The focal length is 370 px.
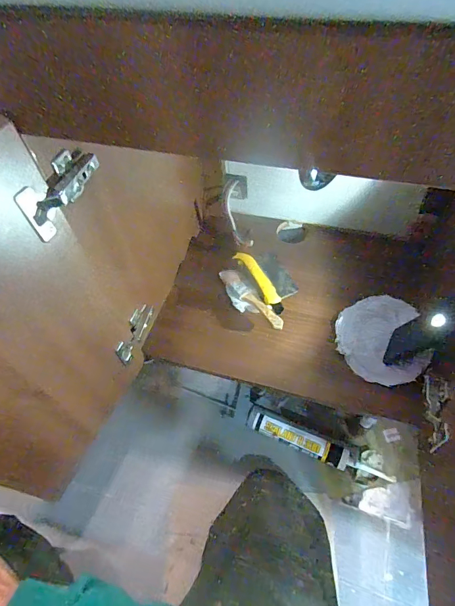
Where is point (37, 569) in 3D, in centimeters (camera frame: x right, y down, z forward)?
(-29.8, 41.8, 57.7)

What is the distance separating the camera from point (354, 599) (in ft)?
2.14

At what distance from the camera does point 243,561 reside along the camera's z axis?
52.8cm

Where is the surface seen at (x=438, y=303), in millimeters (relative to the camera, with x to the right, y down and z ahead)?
(336, 1, 587)

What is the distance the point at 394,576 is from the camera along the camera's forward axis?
26.59 inches

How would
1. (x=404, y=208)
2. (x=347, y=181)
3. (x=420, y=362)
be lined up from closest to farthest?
(x=420, y=362) → (x=404, y=208) → (x=347, y=181)

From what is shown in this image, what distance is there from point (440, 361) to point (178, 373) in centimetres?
54.6

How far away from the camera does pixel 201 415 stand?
0.84 m

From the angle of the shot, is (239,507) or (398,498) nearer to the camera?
(239,507)

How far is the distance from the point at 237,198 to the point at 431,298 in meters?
0.47

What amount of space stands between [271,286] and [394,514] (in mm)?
512

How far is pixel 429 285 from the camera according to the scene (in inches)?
24.08

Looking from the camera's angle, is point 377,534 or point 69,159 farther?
point 377,534

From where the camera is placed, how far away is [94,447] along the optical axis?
79.2 centimetres

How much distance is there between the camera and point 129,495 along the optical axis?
0.77 metres

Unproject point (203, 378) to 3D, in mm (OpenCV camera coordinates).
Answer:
(-57, 179, 875)

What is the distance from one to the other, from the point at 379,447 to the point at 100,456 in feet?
1.96

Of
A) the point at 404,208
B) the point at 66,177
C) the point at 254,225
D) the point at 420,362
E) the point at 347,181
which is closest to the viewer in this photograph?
the point at 66,177

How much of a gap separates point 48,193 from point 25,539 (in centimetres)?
55.9

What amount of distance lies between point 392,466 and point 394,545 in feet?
0.47

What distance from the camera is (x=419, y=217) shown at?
2.146 feet

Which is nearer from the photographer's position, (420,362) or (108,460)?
(420,362)

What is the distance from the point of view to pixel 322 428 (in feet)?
2.54
